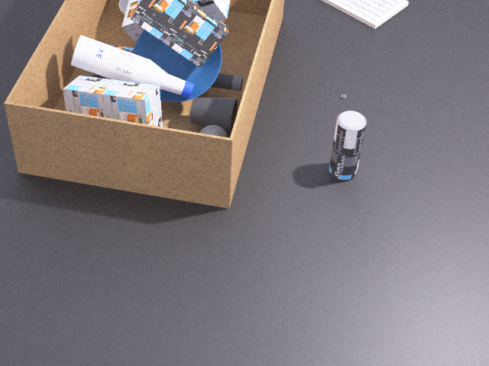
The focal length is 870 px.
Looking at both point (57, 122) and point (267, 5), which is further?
point (267, 5)

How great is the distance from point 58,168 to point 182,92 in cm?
27.7

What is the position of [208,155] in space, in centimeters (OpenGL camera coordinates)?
(-6.2, 4.8, -148.9)

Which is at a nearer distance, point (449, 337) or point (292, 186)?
point (449, 337)

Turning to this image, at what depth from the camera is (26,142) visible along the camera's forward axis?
1554mm

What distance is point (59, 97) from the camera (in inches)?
69.19

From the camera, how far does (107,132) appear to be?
149.6cm

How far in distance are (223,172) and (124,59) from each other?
1.022 ft

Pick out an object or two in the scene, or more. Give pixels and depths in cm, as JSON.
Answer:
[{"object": "cup", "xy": [214, 112], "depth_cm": 166.0}, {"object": "box", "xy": [182, 27], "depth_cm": 164.2}]

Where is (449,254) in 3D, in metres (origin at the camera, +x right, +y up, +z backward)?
(0.359, -0.125, -1.523)

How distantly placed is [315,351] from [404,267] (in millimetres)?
239

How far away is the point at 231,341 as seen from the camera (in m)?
1.381

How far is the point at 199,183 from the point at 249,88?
7.65 inches

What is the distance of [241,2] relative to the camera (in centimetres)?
197.1

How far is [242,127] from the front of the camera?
5.142 ft

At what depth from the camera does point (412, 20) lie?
2000 millimetres

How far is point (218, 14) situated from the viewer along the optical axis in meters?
1.758

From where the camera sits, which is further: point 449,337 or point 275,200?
point 275,200
